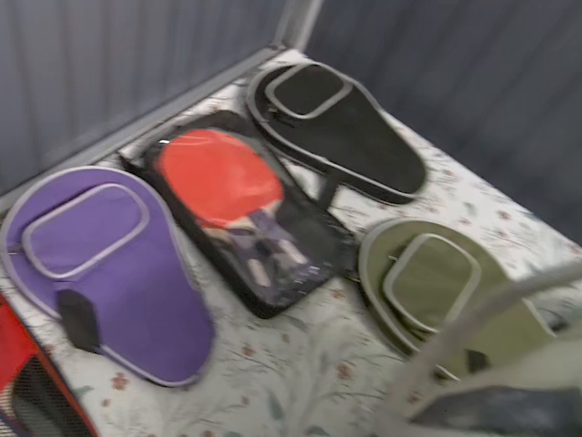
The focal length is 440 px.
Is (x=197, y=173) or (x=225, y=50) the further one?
(x=225, y=50)

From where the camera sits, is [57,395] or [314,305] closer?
[57,395]

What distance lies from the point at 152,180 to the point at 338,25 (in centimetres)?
46.4

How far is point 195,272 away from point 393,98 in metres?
0.50

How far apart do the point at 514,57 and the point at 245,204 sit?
429 millimetres

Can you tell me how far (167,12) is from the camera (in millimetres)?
545

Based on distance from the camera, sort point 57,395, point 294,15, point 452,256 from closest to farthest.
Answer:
point 57,395 → point 452,256 → point 294,15

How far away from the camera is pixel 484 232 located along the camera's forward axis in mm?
700

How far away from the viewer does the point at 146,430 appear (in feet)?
1.31

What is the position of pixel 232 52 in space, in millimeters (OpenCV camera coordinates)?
(-101, -258, 738)

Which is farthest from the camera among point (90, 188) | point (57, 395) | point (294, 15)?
point (294, 15)

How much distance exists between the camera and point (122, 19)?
487 millimetres

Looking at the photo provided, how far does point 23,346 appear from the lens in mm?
367

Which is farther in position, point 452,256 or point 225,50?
point 225,50

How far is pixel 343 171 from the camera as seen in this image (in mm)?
647

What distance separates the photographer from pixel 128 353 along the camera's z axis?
417 millimetres

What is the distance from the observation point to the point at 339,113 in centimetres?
70.8

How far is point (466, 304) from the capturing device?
1.940ft

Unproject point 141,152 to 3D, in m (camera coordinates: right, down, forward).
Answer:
(-0.195, -0.082, 0.551)

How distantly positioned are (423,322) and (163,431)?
31.3 cm

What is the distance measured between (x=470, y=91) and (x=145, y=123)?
0.49 meters

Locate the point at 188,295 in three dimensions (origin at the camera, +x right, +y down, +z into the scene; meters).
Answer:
(-0.113, 0.080, 0.473)

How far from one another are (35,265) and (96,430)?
0.17m
